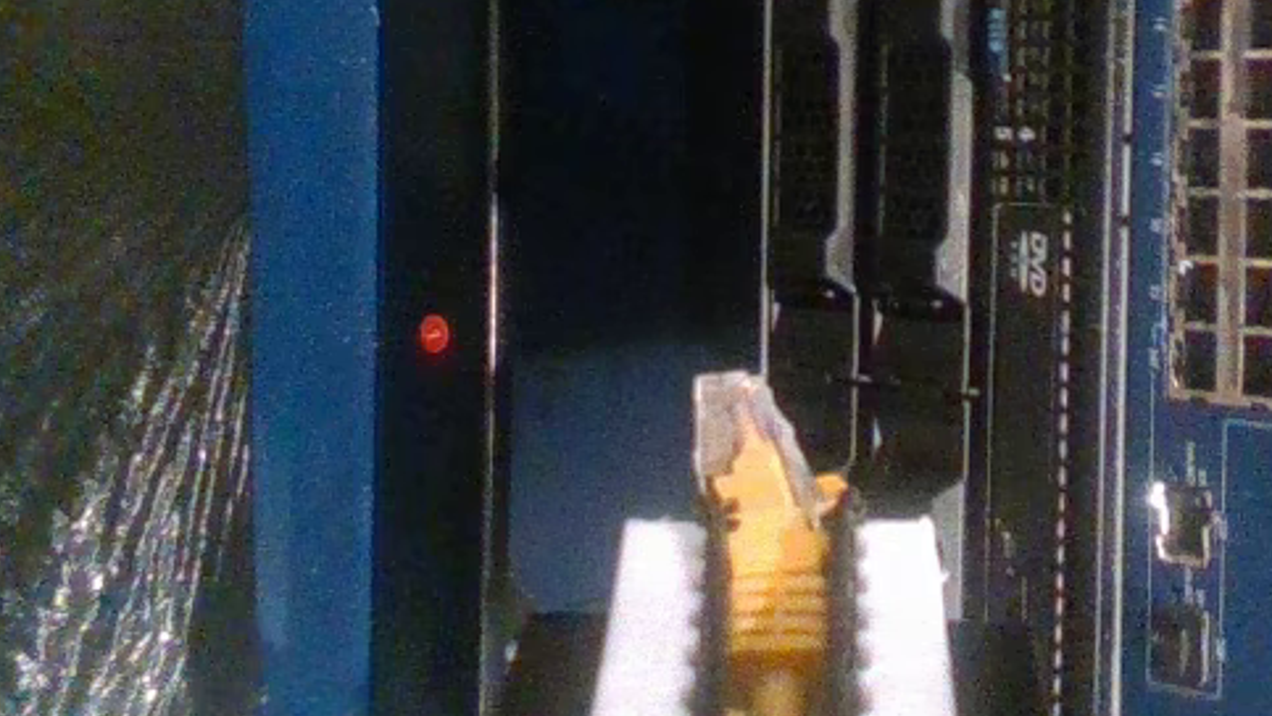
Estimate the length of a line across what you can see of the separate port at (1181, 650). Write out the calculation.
Real span ≈ 1.8 cm
Edge pixels: (1181, 604), (1181, 688)
Span in pixels = 688 - 604 = 84 px
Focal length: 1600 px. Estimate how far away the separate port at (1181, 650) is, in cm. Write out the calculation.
Depth = focal length × real span / span in pixels = 1600 × 1.8 / 84 = 34.3 cm
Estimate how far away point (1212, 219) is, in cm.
33.6
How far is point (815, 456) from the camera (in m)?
0.38
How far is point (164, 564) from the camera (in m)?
0.35
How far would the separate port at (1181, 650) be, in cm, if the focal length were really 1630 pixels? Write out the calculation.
Depth = focal length × real span / span in pixels = 1630 × 1.8 / 84 = 34.9 cm
